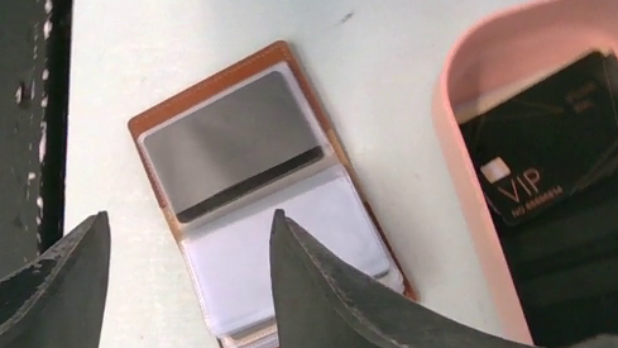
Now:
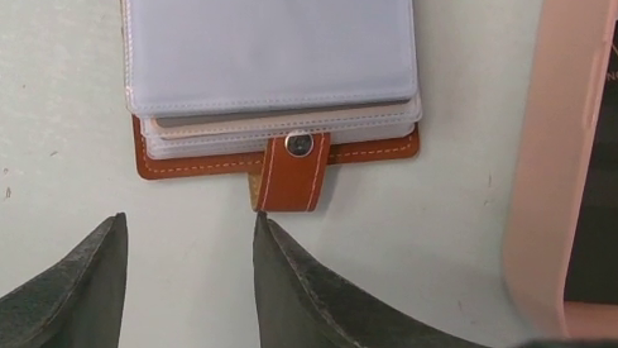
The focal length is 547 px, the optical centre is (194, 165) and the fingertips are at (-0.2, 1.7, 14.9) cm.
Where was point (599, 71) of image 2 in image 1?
[486, 219]
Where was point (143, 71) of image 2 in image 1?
[214, 307]
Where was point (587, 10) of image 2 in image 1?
[467, 184]
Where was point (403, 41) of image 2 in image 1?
[369, 237]
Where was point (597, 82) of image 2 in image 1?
[489, 226]
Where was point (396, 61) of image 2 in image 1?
[369, 251]
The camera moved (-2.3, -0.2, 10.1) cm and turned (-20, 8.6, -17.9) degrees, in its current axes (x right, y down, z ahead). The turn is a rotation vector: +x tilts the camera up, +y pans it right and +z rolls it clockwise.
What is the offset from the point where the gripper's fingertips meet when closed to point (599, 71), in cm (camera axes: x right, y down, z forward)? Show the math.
Same point in image 1: (486, 219)
Lens distortion: small
Without the rotation = (486, 219) rotated by (20, -8.6, 17.9) degrees = (389, 102)
Shift in x = 389 - 599 = -210 px
Pixels from centre = 389 - 194 = 195 px
Depth = (focal length * move right - pixels from centre * move ahead) / shift = (547 * (-2.3) - 195 * 10.1) / (-210) = (-1258.1 - 1969.5) / (-210) = -3227.6 / (-210) = 15.4 cm
Right of the camera ~ 11.6 cm
Down from the camera ~ -2.7 cm
Offset = (right, down, depth) - fingertips = (11.6, -2.7, 15.4) - (-0.2, 1.7, 14.9) = (11.8, -4.4, 0.5) cm
Would closing now pinch that exact spot? no
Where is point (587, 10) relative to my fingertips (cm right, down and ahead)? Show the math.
Same point in image 1: (467, 184)
Lens distortion: small
Without the rotation = (467, 184) rotated by (20, -8.6, 17.9) degrees = (388, 65)
Shift in x = 388 - 587 = -199 px
Pixels from centre = 388 - 194 = 194 px
Depth = (focal length * move right - pixels from centre * move ahead) / shift = (547 * (-2.3) - 194 * 10.1) / (-199) = (-1258.1 - 1959.4) / (-199) = -3217.5 / (-199) = 16.2 cm
Right of the camera ~ 11.8 cm
Down from the camera ~ -4.7 cm
Offset = (right, down, depth) - fingertips = (11.8, -4.7, 16.2) - (-0.2, 1.7, 14.9) = (12.0, -6.4, 1.3) cm
Would closing now pinch that exact spot? no
